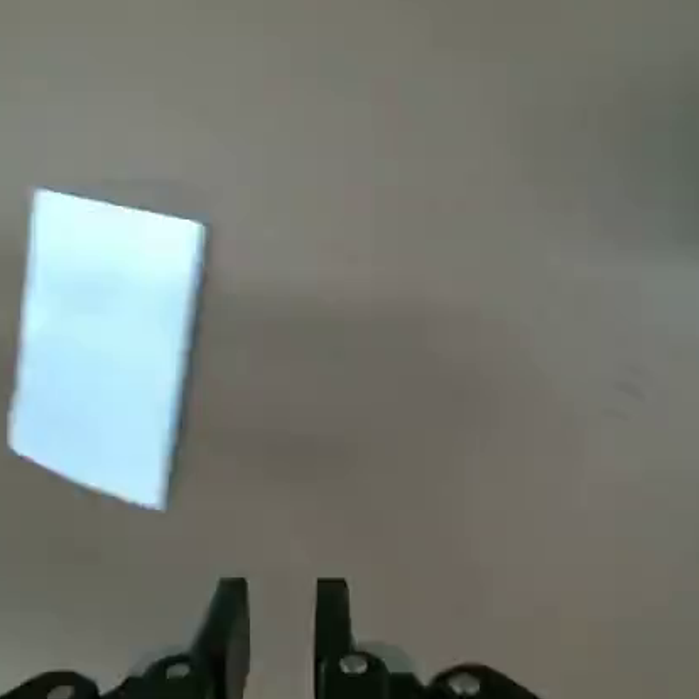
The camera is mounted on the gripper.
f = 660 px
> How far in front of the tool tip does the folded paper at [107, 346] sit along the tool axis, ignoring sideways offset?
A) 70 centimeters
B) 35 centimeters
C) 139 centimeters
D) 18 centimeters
B
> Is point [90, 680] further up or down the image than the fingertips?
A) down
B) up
A
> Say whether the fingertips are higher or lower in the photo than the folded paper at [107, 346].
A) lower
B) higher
A
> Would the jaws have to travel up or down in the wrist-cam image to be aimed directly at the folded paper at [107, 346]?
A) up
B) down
A
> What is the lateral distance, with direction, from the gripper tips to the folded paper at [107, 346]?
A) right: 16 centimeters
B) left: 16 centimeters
B
